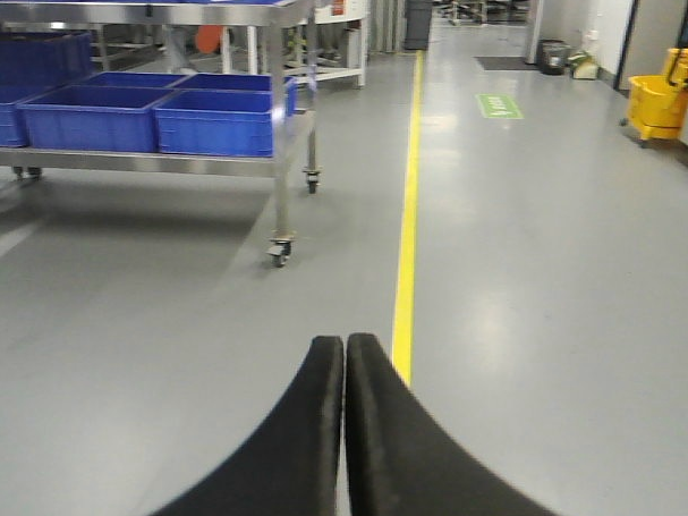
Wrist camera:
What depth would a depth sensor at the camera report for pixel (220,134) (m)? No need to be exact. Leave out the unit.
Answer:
1.8
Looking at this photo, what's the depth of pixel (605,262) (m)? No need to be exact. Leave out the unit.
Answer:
2.0
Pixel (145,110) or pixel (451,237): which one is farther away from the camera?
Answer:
pixel (451,237)
